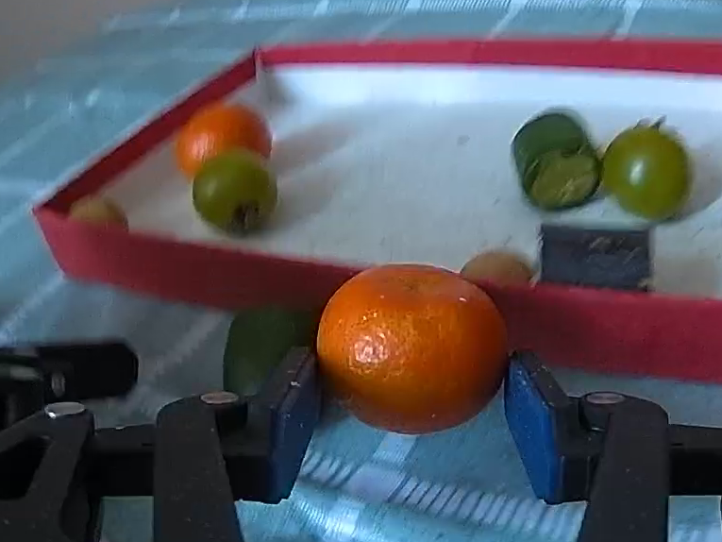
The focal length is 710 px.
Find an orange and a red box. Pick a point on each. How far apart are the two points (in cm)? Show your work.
Orange: at (411, 347), depth ~ 12.3 cm
Red box: at (702, 347), depth ~ 16.9 cm
Offset in the image plane ~ 7.6 cm
Depth offset = 16.9 - 12.3 = 4.6 cm
Distance = sqrt(offset in the image plane**2 + depth offset**2) = sqrt(7.6**2 + 4.6**2) = 8.9 cm
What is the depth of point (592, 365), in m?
0.19
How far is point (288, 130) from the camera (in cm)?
37.2
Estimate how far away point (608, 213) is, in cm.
26.2
